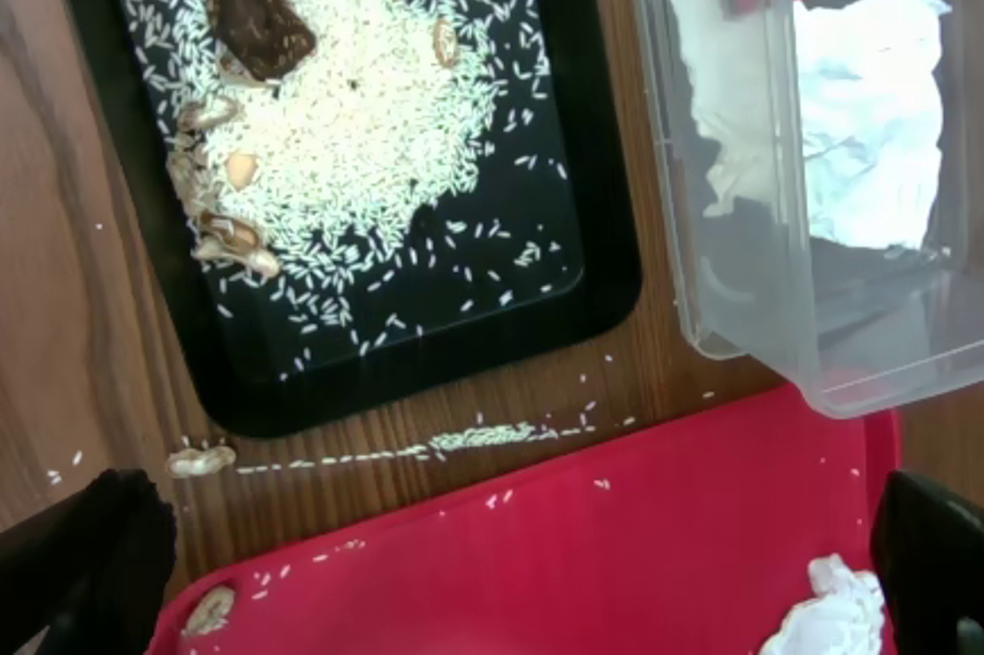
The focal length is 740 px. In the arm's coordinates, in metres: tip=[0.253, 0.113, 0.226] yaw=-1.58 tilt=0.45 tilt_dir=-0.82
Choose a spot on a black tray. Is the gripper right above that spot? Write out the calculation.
Black tray: at (266, 397)
Spot straight below the gripper: (339, 243)
Error right in the image ≈ -0.032 m
Error up in the image ≈ -0.066 m
Image right, in the arm's axes = (cos(yaw), sin(yaw)) = (cos(-1.58), sin(-1.58)) = (-0.009, -1.000)
Image up, in the arm's axes = (-sin(yaw), cos(yaw)) = (1.000, -0.009)
Move = error right × image right + error up × image up = -0.032 × (-0.009, -1.000) + (-0.066) × (1.000, -0.009) = (-0.066, 0.033) m
Goal = tip + move = (0.253, 0.113) + (-0.066, 0.033) = (0.187, 0.146) m
Distance to move = √((-0.066)² + 0.033²) = 0.074 m
Lined up (within 0.02 m)? 0.074 ≥ 0.02, so no
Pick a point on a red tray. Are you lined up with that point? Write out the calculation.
Red tray: at (629, 549)
Spot straight below the gripper: (339, 243)
Error right in the image ≈ 0.148 m
Error up in the image ≈ -0.172 m
Image right, in the arm's axes = (cos(yaw), sin(yaw)) = (cos(-1.58), sin(-1.58)) = (-0.009, -1.000)
Image up, in the arm's axes = (-sin(yaw), cos(yaw)) = (1.000, -0.009)
Move = error right × image right + error up × image up = 0.148 × (-0.009, -1.000) + (-0.172) × (1.000, -0.009) = (-0.173, -0.146) m
Goal = tip + move = (0.253, 0.113) + (-0.173, -0.146) = (0.080, -0.033) m
Distance to move = √((-0.173)² + (-0.146)²) = 0.226 m
Lined up (within 0.02 m)? 0.226 ≥ 0.02, so no
